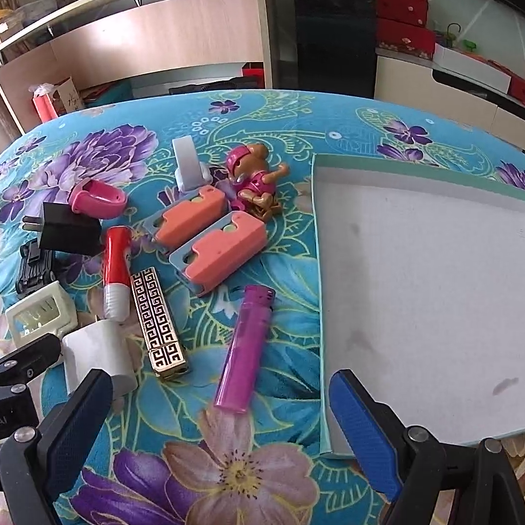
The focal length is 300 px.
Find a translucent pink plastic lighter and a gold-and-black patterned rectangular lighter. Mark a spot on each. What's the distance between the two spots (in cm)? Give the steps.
Translucent pink plastic lighter: pixel (240, 371), depth ≈ 16.4 cm
Gold-and-black patterned rectangular lighter: pixel (164, 349), depth ≈ 17.2 cm
Gap across the image ≈ 4.5 cm
Depth gap = 17.2 − 16.4 = 0.8 cm
Straight-line distance = √(gap across the image² + depth gap²) = √(4.5² + 0.8²) = 4.6 cm
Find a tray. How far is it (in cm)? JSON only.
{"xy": [457, 302], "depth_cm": 16.6}
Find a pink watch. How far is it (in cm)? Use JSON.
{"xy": [96, 199], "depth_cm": 22.8}
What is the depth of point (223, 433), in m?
0.153
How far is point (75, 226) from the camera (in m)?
0.219
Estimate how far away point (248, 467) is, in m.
0.141
